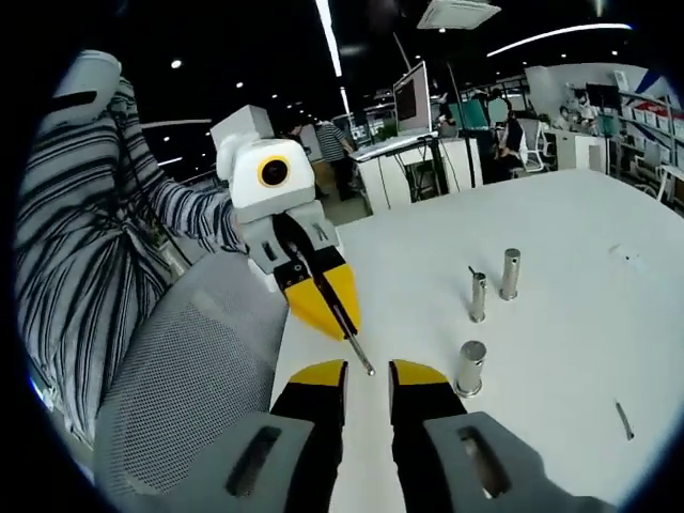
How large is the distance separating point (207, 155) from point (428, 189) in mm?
4301

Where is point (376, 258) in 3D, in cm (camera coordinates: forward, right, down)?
(42.2, 3.9, -0.6)

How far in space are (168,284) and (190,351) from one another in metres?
0.103

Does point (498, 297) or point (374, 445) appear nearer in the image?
point (374, 445)

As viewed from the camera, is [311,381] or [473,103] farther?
[473,103]

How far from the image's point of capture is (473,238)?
375 mm

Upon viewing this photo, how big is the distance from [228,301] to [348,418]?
0.239m

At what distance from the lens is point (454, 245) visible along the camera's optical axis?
1.242 feet

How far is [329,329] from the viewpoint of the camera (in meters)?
0.143

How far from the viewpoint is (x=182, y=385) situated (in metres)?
0.173

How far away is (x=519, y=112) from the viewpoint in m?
3.127

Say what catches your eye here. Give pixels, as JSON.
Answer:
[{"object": "cotter pin", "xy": [354, 341]}]

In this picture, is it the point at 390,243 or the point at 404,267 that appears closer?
the point at 404,267

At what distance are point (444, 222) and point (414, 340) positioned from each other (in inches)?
11.98

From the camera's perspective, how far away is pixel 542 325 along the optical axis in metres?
0.184

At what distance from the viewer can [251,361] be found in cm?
27.2

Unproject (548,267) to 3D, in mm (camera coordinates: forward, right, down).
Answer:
(246, 287, 9)

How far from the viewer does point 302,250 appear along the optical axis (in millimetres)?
190
